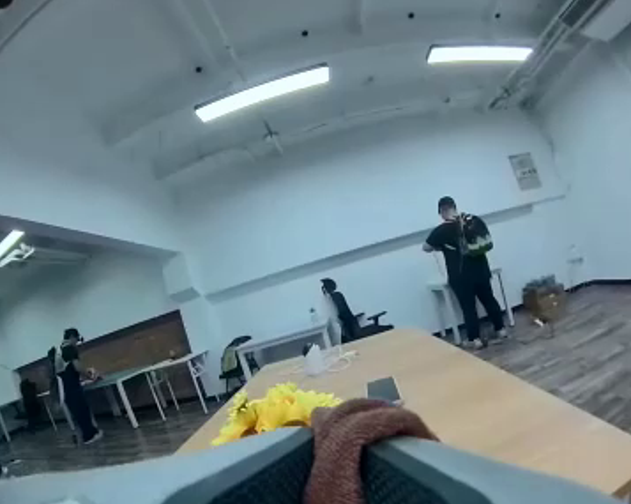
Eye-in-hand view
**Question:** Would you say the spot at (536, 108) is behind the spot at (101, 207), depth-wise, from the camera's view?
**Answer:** Yes

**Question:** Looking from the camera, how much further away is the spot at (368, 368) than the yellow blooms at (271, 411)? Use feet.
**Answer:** 1.8

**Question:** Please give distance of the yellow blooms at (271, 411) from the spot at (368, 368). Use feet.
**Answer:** 2.0

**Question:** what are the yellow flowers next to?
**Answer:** they're next to the brown cloth, at the near edge of the wooden table.

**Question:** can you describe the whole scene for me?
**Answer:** it's a big white room with tables along the walls, a dark office chair and long ceiling lights. two people in dark clothes are standing at tables, one on the left and one on the right. up close there's a wooden table with yellow flowers, a dark flat device and a brown cloth near the camera.

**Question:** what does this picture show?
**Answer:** a wide view of a white-walled workspace with a wooden table in front and two people standing at tables further back.

